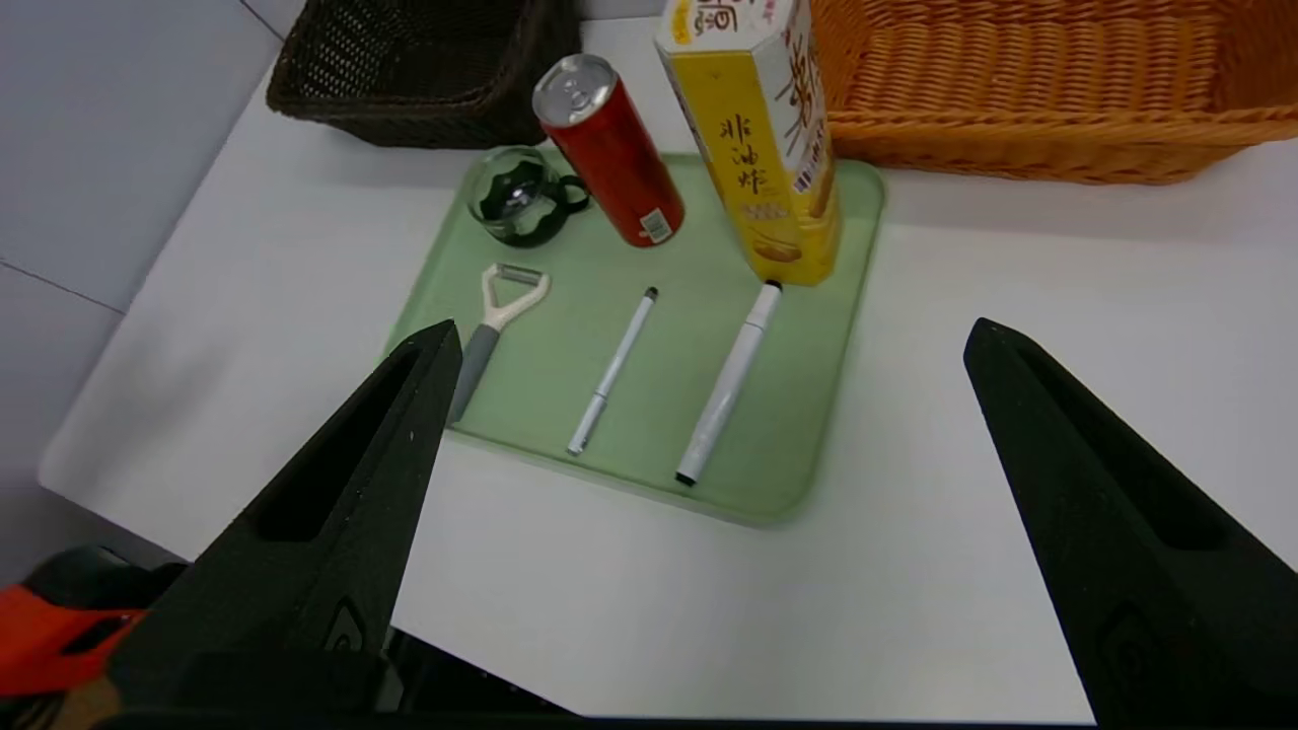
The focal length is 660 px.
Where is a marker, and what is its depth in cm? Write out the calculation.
Pixel: (710, 427)
Edges: (683, 483), (776, 282)
Span in pixels = sqrt((776 - 683)^2 + (483 - 282)^2) = 221 px
Actual span: about 15.2 cm
Distance = focal length * actual span / span in pixels = 660 * 15.2 / 221 = 45.4 cm
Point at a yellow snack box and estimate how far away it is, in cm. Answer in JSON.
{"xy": [736, 44], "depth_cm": 26.3}
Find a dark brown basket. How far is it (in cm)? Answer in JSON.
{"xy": [412, 72], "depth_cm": 68.9}
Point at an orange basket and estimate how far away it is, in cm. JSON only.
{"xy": [1029, 89], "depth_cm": 43.9}
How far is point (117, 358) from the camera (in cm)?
68.2
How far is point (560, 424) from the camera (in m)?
0.48
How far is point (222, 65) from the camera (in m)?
0.80
